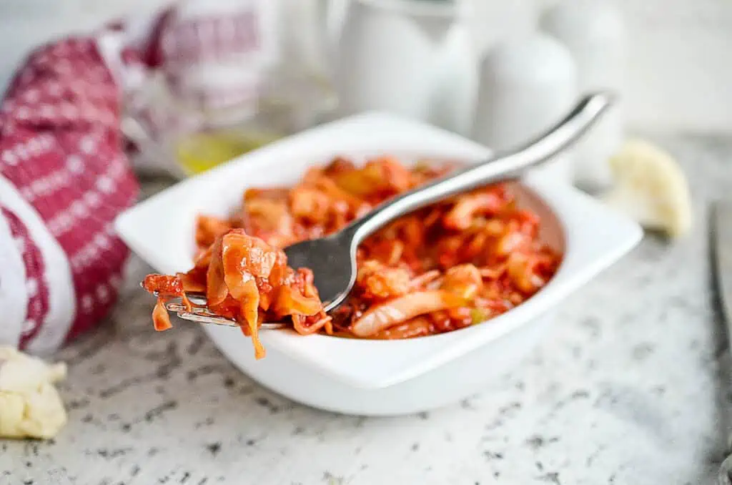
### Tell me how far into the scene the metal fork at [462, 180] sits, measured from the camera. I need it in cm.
43.7 centimeters.

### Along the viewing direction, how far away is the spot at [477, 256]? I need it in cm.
44.1 centimeters.

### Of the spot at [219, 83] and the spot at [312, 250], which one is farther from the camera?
The spot at [219, 83].

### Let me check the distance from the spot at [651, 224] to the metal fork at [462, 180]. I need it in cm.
13.0 centimeters.

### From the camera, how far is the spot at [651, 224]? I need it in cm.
52.6 centimeters.

